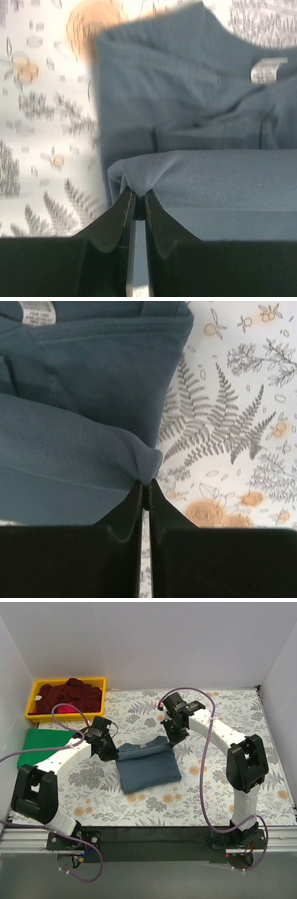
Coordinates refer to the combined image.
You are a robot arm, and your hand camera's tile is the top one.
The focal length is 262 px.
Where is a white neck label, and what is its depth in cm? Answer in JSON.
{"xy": [268, 68], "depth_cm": 21.3}
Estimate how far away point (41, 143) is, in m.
0.185
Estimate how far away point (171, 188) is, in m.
0.151
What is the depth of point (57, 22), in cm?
15.4
